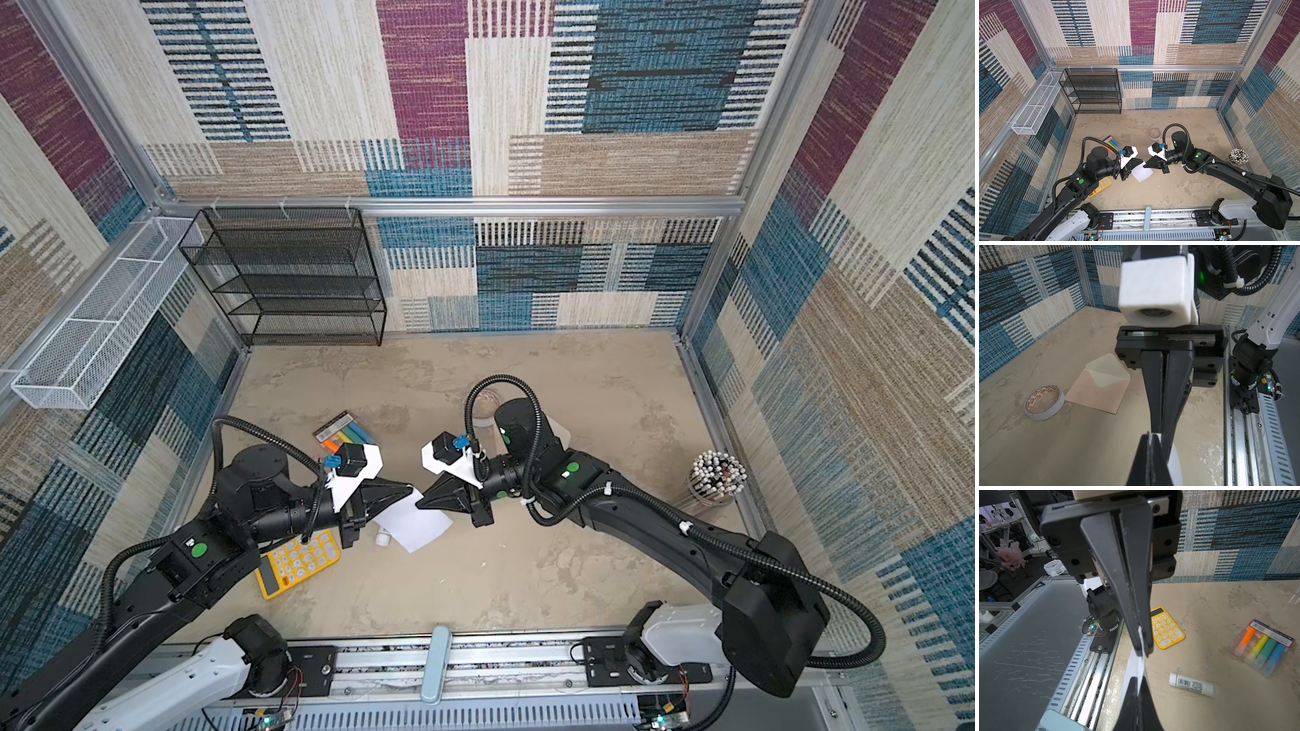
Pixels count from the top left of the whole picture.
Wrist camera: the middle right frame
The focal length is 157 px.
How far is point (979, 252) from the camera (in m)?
0.456
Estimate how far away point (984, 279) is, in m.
0.478
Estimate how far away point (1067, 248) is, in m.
0.721
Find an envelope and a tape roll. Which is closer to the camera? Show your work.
Envelope: pixel (1096, 393), depth ≈ 45.6 cm
Tape roll: pixel (1044, 415), depth ≈ 39.4 cm
Comparison: 39.4 < 45.6
Closer: tape roll
